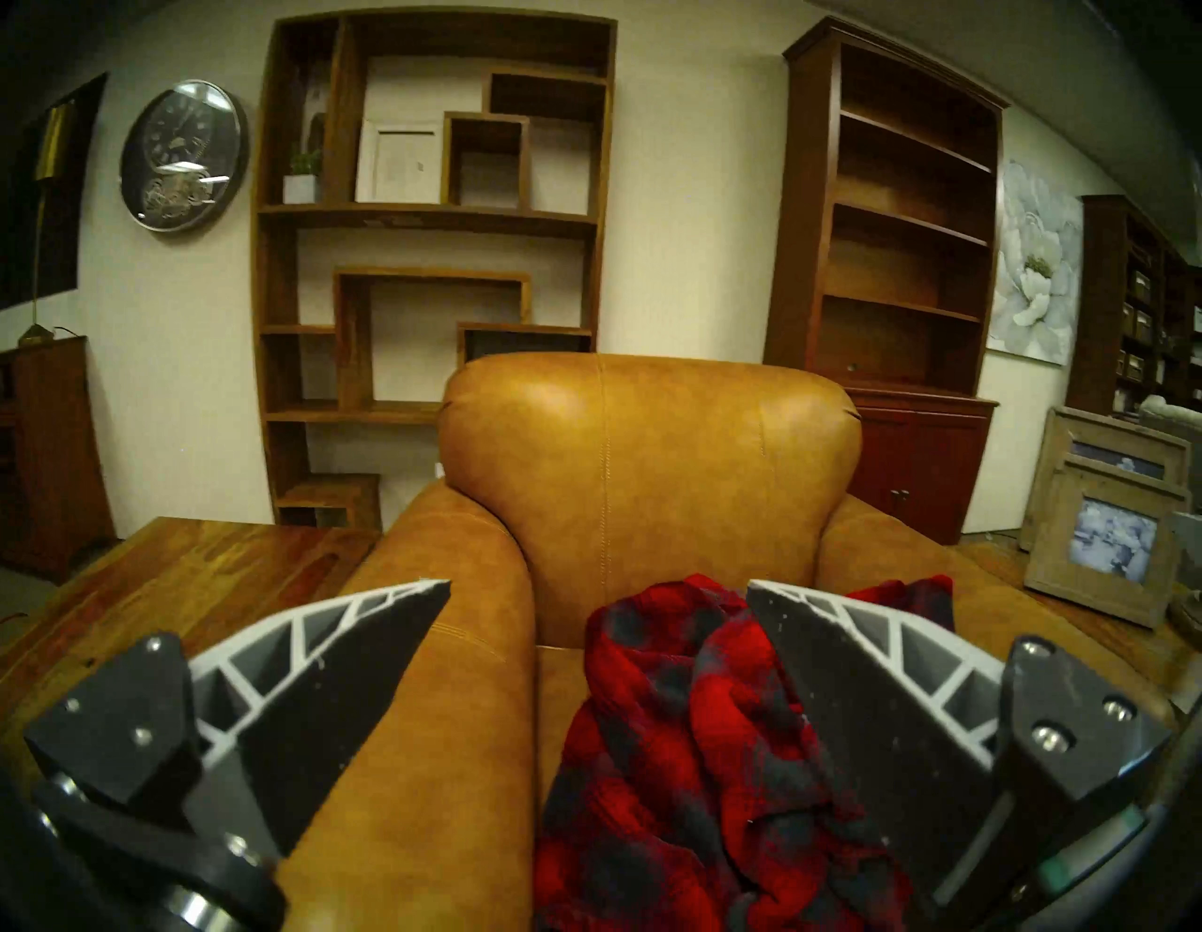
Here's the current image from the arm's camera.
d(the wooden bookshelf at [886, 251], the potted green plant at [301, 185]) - 87.9in.
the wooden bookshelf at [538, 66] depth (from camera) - 56.9in.
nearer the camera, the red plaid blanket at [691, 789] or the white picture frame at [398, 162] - The red plaid blanket.
